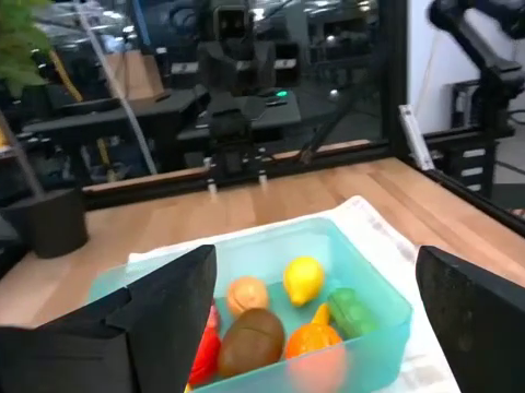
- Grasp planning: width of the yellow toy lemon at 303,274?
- Around 4.4 centimetres.
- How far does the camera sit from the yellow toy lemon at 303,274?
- Around 36.8 centimetres.
